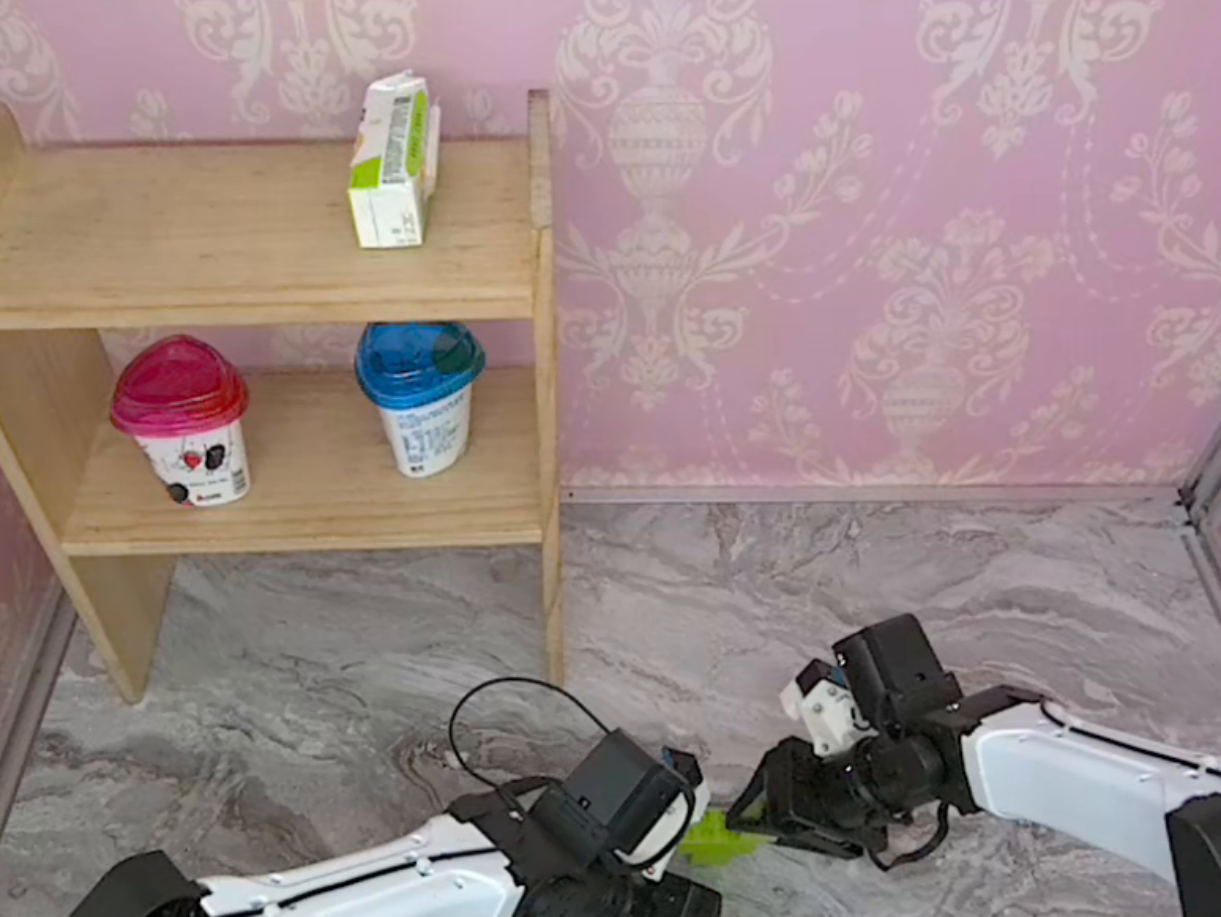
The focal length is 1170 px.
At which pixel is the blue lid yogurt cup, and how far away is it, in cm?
(425, 373), 87.8 cm
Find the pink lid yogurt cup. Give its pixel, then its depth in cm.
(183, 396), 84.7 cm
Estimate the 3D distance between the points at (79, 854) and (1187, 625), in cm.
102.6
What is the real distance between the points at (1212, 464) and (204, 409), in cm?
99.7
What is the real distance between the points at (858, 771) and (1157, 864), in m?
0.268
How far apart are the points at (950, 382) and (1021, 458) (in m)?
0.147
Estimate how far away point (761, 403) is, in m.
1.171
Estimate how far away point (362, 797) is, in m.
1.008
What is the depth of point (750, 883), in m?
0.958
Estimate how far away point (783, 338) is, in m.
1.109
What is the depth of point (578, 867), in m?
0.659
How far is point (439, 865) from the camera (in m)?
0.595
